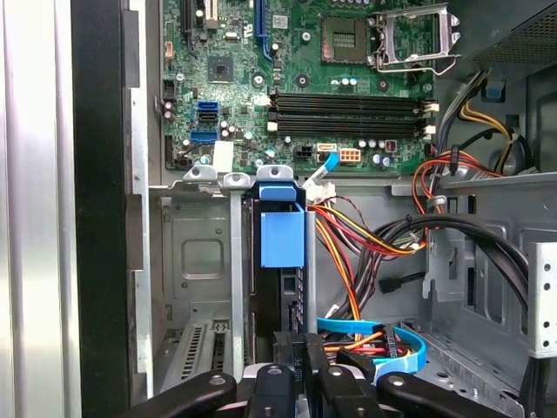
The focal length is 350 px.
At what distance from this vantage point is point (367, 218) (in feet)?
1.072

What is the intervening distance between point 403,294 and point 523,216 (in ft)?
0.470

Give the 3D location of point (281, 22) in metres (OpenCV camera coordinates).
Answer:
(0.003, -0.168, 0.300)

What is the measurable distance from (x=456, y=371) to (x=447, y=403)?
18.0 centimetres

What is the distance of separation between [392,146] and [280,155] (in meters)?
0.101

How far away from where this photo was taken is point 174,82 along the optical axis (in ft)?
0.930

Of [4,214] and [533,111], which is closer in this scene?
[4,214]

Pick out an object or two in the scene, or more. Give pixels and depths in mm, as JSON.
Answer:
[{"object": "grey metal drive cage", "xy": [204, 262], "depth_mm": 310}, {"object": "disk", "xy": [280, 300], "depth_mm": 168}]

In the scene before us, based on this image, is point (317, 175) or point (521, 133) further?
point (521, 133)

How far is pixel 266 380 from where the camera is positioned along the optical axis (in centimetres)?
10.6

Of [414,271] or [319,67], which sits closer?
[319,67]

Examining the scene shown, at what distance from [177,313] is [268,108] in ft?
0.648

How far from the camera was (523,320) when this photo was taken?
0.724ft

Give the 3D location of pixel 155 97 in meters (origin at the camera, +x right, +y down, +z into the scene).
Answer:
(-0.095, -0.089, 0.264)

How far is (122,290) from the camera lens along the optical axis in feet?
0.453

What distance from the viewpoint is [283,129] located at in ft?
0.965

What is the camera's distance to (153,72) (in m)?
0.263

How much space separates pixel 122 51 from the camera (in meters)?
0.138
